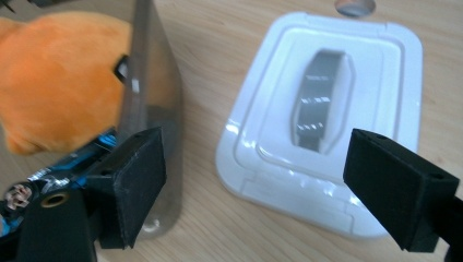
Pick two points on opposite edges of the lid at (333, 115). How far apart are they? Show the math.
Physical size ≈ 18.0 cm
Edges: (242, 83), (416, 145)
Size in the image = √((416 - 242)² + (145 - 83)²) = 185 px
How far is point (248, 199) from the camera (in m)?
0.216
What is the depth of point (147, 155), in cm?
8.2
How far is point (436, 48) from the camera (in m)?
0.261
